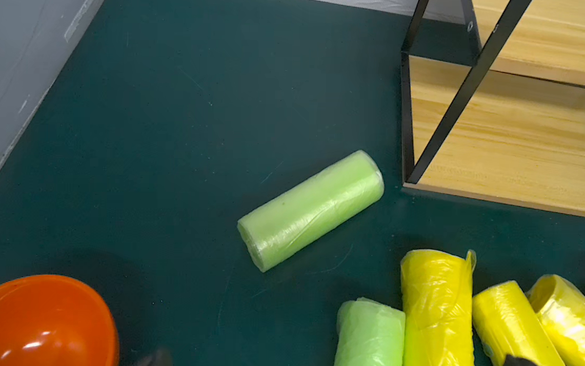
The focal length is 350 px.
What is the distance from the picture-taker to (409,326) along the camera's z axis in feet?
0.891

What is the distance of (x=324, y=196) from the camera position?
12.58 inches

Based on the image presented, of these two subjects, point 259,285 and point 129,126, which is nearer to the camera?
point 259,285

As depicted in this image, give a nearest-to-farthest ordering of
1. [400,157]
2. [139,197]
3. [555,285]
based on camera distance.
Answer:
[555,285] → [139,197] → [400,157]

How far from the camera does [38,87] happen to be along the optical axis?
0.471m

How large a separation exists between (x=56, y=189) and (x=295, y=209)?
0.756 feet

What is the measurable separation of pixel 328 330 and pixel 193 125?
0.821 feet

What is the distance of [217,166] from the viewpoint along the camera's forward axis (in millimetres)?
384

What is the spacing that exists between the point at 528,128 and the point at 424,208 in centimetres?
18.2

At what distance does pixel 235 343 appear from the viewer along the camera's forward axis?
0.976ft

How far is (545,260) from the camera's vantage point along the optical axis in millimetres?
332

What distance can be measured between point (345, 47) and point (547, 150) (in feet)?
0.947

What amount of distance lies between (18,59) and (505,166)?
561 millimetres

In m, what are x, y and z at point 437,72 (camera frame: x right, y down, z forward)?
(0.196, -0.139, 0.453)

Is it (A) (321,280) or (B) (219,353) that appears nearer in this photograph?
(B) (219,353)

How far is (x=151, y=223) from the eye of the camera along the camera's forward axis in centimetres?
35.0

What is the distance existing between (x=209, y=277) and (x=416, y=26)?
370 mm

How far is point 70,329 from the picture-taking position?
0.279 metres

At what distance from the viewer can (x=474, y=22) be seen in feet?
0.809

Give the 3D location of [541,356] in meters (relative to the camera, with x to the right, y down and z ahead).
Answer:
(0.187, 0.122, 0.245)

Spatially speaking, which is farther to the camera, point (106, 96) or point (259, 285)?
point (106, 96)

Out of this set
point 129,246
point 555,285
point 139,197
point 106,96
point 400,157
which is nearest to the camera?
point 555,285

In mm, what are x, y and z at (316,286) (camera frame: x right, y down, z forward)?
(24, 87, 320)
